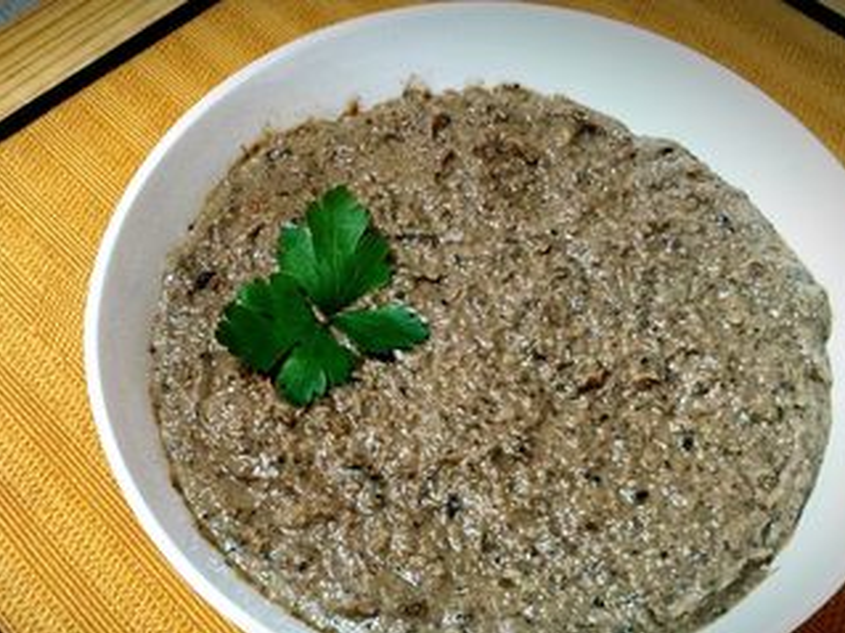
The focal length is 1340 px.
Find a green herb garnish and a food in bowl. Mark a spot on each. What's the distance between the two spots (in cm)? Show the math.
Green herb garnish: pixel (319, 303), depth ≈ 34.1 cm
Food in bowl: pixel (512, 398), depth ≈ 33.3 cm
Offset in the image plane ≈ 5.4 cm
Depth offset = 34.1 - 33.3 = 0.8 cm
Total distance = √(offset in the image plane² + depth offset²) = √(5.4² + 0.8²) = 5.5 cm
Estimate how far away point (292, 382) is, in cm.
33.2
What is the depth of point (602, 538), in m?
0.319
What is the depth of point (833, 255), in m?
0.344
